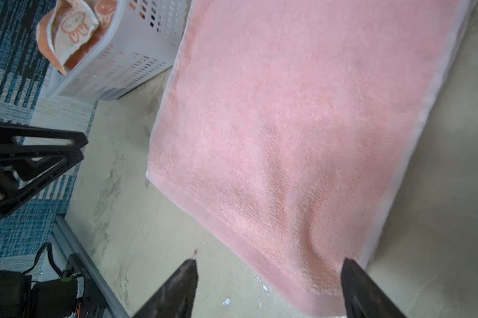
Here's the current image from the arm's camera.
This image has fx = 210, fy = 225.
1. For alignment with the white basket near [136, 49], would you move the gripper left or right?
left
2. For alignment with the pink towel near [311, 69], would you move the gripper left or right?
right
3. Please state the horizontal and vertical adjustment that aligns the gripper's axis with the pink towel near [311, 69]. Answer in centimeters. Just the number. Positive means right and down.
(4.1, -6.6)
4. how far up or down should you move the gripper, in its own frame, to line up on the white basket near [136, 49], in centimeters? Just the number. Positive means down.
-8.0
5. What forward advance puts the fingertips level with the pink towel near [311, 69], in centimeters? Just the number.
14.5
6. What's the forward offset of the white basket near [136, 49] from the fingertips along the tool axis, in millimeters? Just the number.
273
